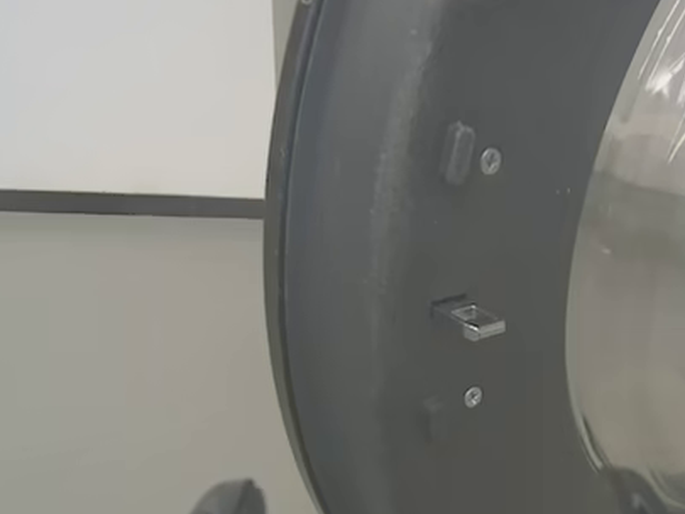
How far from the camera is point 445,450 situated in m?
0.242

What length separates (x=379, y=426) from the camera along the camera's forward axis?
0.228m

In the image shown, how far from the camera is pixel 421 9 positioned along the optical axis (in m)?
0.200

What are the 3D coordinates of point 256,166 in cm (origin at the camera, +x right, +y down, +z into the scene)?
(-14.7, -15.6, 153.0)

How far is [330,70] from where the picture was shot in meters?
0.209

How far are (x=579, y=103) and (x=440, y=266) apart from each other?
2.36 inches

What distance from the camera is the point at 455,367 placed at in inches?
9.16

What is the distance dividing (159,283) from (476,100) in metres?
1.112

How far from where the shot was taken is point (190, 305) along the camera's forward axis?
1.213 metres

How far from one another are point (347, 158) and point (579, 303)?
104 mm

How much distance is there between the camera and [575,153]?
0.231 metres

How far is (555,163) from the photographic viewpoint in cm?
22.9

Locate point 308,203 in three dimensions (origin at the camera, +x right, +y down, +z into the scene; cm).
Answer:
(-0.8, -1.3, 21.6)

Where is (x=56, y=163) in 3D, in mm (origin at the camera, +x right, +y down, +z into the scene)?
(-471, -151, 1477)

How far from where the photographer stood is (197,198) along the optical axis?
1.551 m

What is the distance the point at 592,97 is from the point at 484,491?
0.127 m

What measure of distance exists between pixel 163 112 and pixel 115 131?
0.085 metres

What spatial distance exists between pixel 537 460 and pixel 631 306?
0.061m
